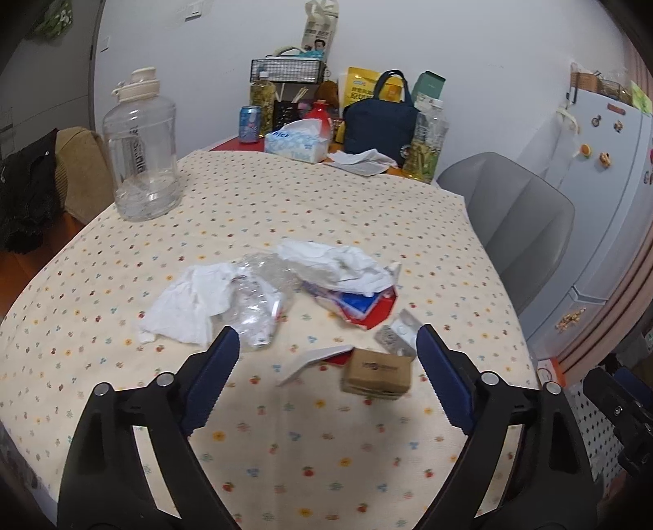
In this picture, how far from the camera is pixel <191, 346> in centimeters? Round it.
18 cm

In this picture, how far from the camera is pixel <193, 248> in centimeters? Round it.
28 cm

In this picture, how far from the camera is pixel <412, 276> in centimeters? Round it.
30 cm

In this picture, how far from the camera is pixel <125, 289> in centimeters? Round it.
21 cm

In this picture, how far from the camera is pixel <394, 232> in centimeters? Round it.
37 cm

In this picture, how far from the camera is pixel <281, 321> in centimeters? Round it.
22 cm

